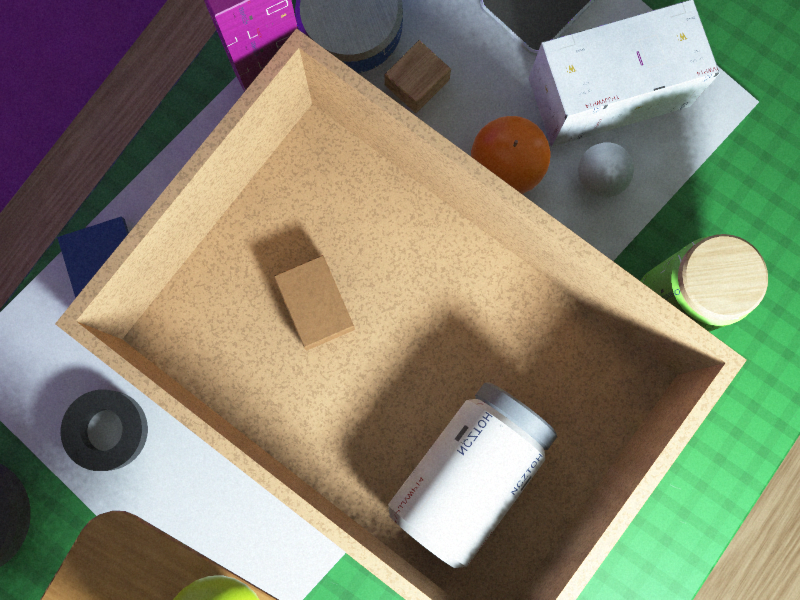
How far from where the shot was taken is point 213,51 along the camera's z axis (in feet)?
2.732

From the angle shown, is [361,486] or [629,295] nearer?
[629,295]

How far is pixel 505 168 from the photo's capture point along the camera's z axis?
2.508 ft

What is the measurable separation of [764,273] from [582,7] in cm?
28.5

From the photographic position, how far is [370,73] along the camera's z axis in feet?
2.718

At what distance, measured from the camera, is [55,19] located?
50.69 inches

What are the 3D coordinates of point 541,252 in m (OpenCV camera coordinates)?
(0.104, -0.035, 0.747)

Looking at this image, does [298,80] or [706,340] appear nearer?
[706,340]

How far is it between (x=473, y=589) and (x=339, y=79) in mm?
389

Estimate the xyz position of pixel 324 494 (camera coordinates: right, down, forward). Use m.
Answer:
(-0.058, 0.148, 0.778)

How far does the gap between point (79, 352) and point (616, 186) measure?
1.428 feet

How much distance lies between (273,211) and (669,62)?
1.057 feet

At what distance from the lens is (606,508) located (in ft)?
2.299

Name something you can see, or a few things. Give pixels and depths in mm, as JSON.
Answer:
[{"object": "block", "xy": [417, 76], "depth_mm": 801}, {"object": "box", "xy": [314, 302], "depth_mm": 775}]

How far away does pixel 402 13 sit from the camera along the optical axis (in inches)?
31.62

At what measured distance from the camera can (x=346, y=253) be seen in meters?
0.804

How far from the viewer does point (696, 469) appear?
0.788 m

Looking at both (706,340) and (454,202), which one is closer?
(706,340)
